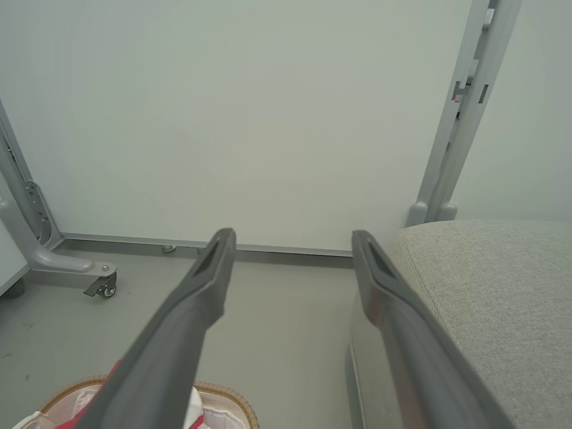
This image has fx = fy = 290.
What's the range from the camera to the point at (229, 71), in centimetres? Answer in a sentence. The camera is separated from the point at (229, 71) by 56.8 centimetres.
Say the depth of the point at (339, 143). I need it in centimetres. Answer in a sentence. From where the picture was taken, the point at (339, 143) is about 63.2 centimetres away.
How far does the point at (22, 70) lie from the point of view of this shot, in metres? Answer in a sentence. The camera sees the point at (22, 70) at a depth of 0.575 metres.
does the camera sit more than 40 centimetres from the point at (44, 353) yes
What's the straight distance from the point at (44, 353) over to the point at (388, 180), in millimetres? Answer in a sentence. The estimated distance from the point at (388, 180) to the point at (44, 353) is 824 millimetres.
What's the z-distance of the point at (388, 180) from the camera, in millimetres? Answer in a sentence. From where the picture was taken, the point at (388, 180) is about 669 millimetres away.
